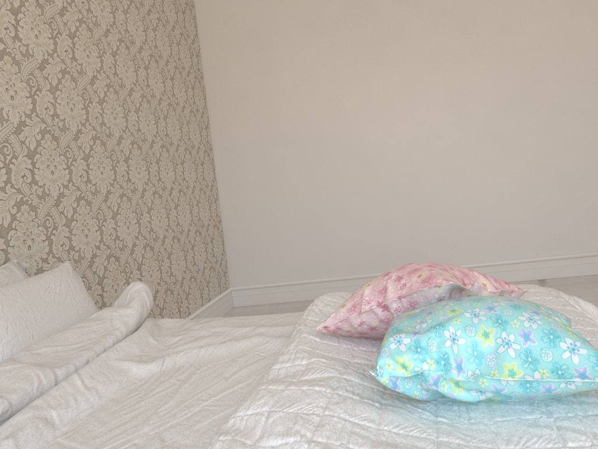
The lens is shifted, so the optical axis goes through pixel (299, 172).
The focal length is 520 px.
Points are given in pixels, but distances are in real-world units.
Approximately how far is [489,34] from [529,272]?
5.72 ft

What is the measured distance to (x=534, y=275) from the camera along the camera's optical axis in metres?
3.69

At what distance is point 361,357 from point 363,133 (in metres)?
2.95

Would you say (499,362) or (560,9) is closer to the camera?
(499,362)

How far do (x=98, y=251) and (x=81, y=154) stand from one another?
46 cm

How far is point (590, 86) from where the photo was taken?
364cm

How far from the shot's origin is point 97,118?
255 centimetres

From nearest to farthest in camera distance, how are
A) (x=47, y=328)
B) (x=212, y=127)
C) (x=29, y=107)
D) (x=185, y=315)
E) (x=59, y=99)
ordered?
1. (x=47, y=328)
2. (x=29, y=107)
3. (x=59, y=99)
4. (x=185, y=315)
5. (x=212, y=127)

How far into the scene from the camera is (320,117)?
399 cm

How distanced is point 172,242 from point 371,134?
1683 millimetres

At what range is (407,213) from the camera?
3.86 m

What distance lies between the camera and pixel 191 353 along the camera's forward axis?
1319 mm

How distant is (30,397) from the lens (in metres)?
1.08

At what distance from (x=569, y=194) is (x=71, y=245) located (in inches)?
128

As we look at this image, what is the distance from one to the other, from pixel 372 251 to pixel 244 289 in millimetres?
1058

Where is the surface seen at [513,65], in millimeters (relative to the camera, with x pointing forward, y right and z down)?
(3734, 1551, -773)

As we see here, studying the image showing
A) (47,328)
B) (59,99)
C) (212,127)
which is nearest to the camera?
(47,328)

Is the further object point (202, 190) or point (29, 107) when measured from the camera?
point (202, 190)

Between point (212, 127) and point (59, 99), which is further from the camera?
point (212, 127)

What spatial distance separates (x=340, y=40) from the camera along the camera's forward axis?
3.96 meters

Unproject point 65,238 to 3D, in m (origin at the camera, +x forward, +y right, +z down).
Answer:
(2.18, -0.99, 0.28)

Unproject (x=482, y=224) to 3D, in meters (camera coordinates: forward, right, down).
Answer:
(3.77, 1.34, 0.38)

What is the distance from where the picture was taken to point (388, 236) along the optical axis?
3889 mm
